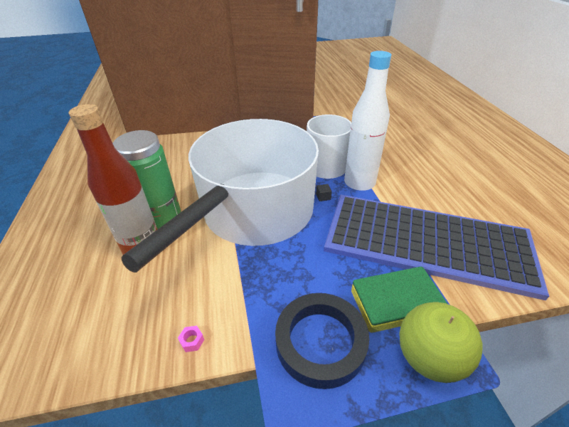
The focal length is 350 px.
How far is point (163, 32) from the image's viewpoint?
2.182ft

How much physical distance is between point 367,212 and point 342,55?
0.827 meters

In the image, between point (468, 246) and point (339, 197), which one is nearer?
point (468, 246)

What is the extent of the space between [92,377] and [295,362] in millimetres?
234

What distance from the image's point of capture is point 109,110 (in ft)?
2.966

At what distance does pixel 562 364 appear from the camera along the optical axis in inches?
31.63

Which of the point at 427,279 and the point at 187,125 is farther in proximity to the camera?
the point at 187,125

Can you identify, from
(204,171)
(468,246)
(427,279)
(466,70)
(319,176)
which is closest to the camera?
(427,279)

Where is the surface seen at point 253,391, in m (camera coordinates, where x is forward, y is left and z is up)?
(1.068, 0.096, -0.551)

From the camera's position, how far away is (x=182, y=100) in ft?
2.487

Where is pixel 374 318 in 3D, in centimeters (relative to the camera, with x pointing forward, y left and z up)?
(41.8, -10.9, -12.7)

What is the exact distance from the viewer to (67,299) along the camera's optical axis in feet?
1.558

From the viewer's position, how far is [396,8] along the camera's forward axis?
1.290 meters

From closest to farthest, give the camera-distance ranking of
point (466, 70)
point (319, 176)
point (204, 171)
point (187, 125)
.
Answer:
point (204, 171) → point (319, 176) → point (187, 125) → point (466, 70)

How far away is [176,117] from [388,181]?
48.7 centimetres

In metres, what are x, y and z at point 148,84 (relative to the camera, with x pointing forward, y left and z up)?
(0.725, 0.286, 0.271)

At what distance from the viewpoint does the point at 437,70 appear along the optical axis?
3.548ft

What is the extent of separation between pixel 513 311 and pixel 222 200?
0.409m

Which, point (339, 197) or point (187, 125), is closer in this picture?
point (339, 197)

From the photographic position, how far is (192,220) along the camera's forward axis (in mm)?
409

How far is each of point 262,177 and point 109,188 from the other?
0.983 ft

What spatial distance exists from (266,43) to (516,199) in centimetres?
55.0

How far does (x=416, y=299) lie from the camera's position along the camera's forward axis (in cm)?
43.7
